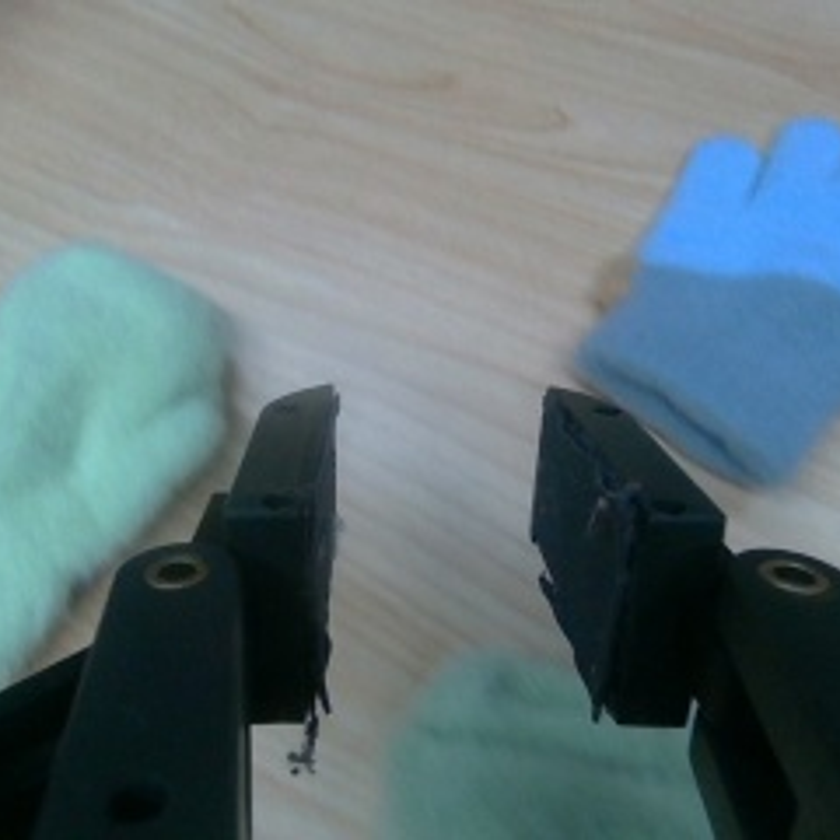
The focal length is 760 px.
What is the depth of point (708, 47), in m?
0.26
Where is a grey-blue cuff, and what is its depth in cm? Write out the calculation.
Location: (743, 365)
Edges: (637, 278), (832, 415)
Size in the image = √((832 − 637)² + (415 − 278)²) = 238 px
Real size ≈ 5.8 cm
Depth = focal length × real size / size in the image = 760 × 5.8 / 238 = 18.5 cm
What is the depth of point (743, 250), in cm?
20.6
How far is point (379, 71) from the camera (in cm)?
26.5
